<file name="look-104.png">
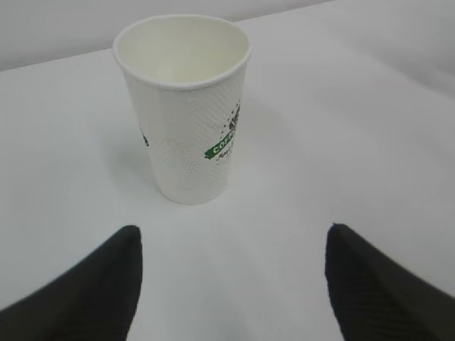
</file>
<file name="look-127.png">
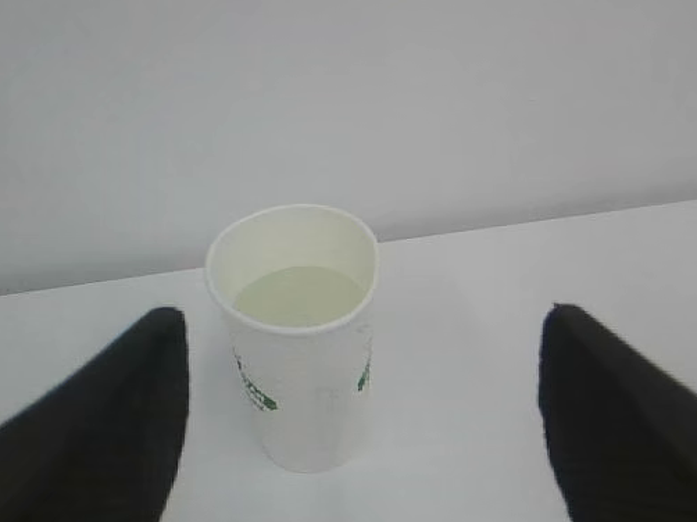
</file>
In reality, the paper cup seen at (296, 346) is 0.06 metres wide.
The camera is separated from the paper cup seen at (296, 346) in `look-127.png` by 0.28 metres.
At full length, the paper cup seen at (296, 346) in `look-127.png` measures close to 0.13 metres.
